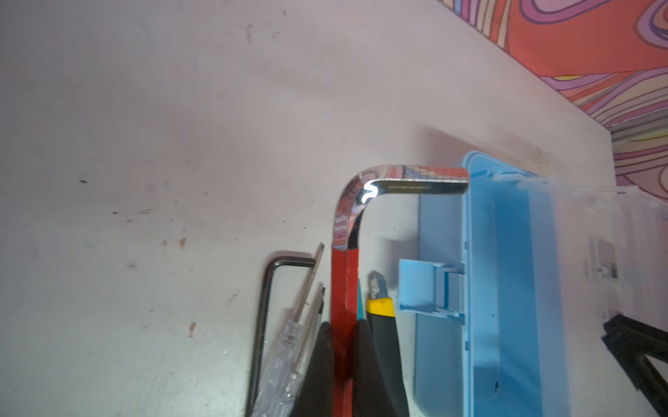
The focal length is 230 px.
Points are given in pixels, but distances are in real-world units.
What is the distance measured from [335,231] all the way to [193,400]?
7.67 inches

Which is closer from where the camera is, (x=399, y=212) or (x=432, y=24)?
(x=399, y=212)

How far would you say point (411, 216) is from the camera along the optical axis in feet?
0.941

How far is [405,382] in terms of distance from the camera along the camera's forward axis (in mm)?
251

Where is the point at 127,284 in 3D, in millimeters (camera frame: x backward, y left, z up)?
(-173, 155, -55)

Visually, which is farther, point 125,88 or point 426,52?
point 426,52

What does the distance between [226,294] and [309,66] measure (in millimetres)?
234

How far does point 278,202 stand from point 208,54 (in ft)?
0.480

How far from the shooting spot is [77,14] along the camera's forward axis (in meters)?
0.185

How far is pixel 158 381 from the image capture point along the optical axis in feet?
0.564

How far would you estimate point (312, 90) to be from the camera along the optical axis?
0.258 m

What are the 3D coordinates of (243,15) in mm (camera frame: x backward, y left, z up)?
(-239, 95, 182)

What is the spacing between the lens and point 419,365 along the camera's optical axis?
0.250 m

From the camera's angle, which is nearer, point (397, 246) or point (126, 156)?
point (126, 156)

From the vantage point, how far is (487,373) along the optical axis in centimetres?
29.7

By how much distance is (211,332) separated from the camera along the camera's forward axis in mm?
189

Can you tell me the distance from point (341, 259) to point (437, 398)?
8.89 inches

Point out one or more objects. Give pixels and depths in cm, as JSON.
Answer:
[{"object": "red-sleeved hex key", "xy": [343, 288], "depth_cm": 8.5}]
